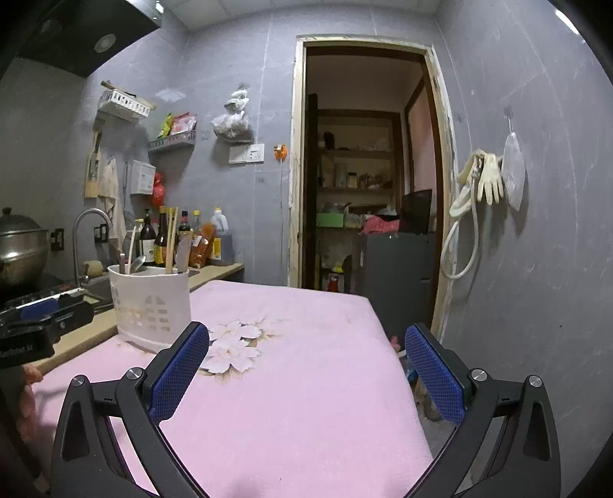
Q1. camera to the pink cloth at (307,383) distance pls
Give it in m. No need to be exact.
A1. roughly 0.26 m

Q2. If I'm looking through this camera, how far away is the holder at (151,307)? Give it in m. No need to be exact.
A2. roughly 0.27 m

Q3. does the camera sit more than 0.74 m from the spot at pixel (313,70)
A3. yep

Q4. How far away from the viewer does the spot at pixel (466,240) sit? Give it in m. No need to be exact.
A4. roughly 0.84 m

Q5. For this image, is the camera closer to the open doorway at (368,172) or not, when compared with the hose at (474,208)?
A5. nope

